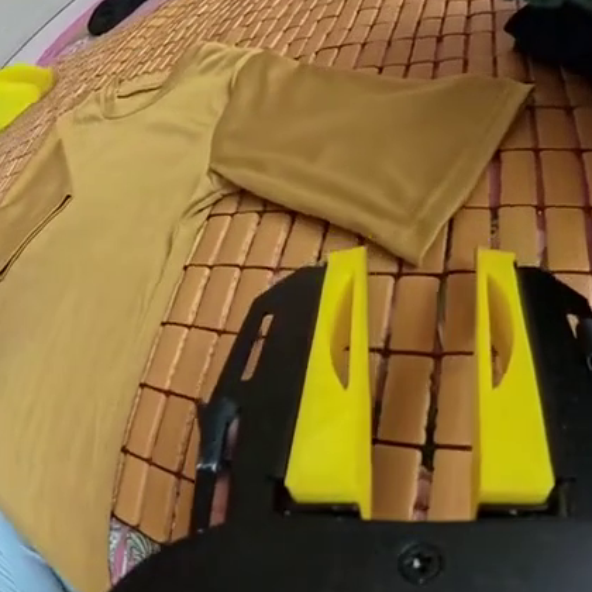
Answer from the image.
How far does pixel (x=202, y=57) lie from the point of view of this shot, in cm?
45.3 cm, roughly.
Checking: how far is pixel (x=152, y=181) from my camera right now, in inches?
14.4 in from the camera.
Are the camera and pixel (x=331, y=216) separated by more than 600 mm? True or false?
False.
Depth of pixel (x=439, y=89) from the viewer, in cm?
That's 25.0 cm.
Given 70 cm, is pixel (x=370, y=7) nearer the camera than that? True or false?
True.
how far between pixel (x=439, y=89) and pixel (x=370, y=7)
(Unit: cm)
My estimate is 21.3 cm.
